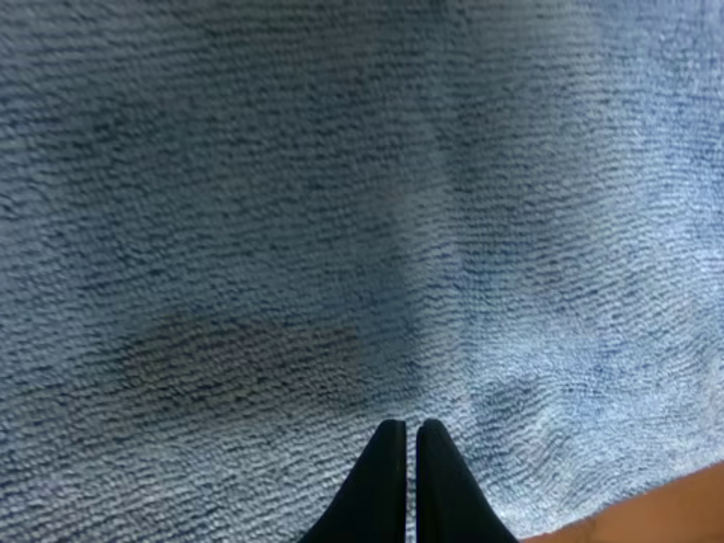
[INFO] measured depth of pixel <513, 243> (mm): 104
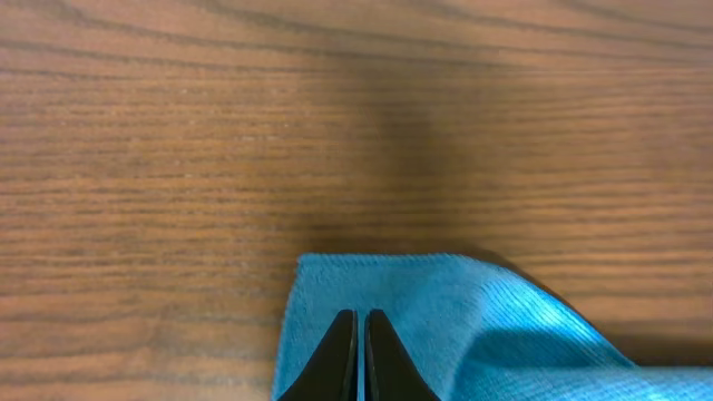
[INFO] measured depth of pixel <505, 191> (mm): 168
